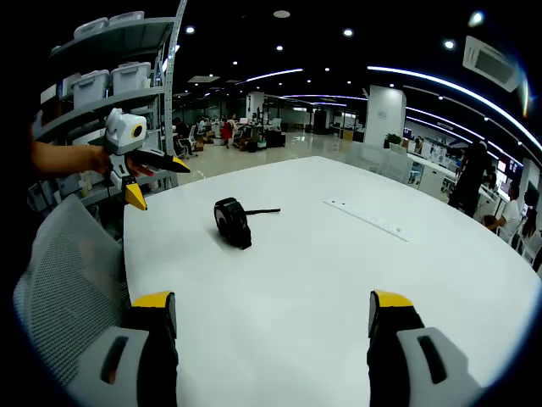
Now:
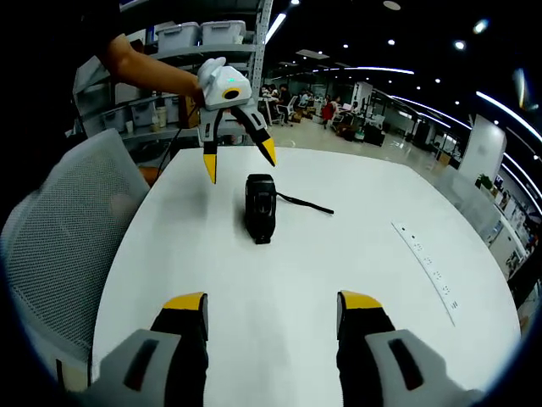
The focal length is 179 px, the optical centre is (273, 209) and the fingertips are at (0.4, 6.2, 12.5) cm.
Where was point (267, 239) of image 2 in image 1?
[250, 242]
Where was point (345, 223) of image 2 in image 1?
[293, 214]
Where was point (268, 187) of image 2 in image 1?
[237, 205]
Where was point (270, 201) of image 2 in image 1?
[242, 214]
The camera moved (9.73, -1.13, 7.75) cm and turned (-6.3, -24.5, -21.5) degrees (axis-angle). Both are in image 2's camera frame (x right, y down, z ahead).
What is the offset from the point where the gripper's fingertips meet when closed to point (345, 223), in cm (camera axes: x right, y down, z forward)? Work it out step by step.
Same point in image 1: (293, 214)
Lens distortion: too large to triangulate
Estimated depth ≈ 34.7 cm
Right of the camera ≈ 14.8 cm
Down from the camera ≈ 2.9 cm
From the fingertips = (right, down, depth) - fingertips = (14.8, 2.9, 34.7) - (0.4, 6.2, 12.5) = (14.4, -3.3, 22.2) cm
Between the fingers? no
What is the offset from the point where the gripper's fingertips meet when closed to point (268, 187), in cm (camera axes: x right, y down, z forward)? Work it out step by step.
Same point in image 1: (237, 205)
Lens distortion: small
Without the rotation = (237, 205) rotated by (6.3, 24.5, 21.5) degrees = (321, 187)
Shift in x = 321 - 268 = 53 px
Pixels from centre = 321 - 273 = 48 px
Depth = (focal length * move right - pixels from centre * move ahead) / shift = (179 * 9.73 - 48 * 7.75) / 53 = (1741.67 - 372) / 53 = 1369.67 / 53 = 25.8 cm
Right of the camera = (x - centre x) * depth / focal length = (268 - 273) * 25.8 / 179 = -0.7 cm
Down from the camera = (y - centre y) * depth / focal length = (187 - 209) * 25.8 / 179 = -3.2 cm
From the fingertips = (right, down, depth) - fingertips = (-0.7, -3.2, 25.8) - (0.4, 6.2, 12.5) = (-1.1, -9.4, 13.3) cm
Between the fingers? no
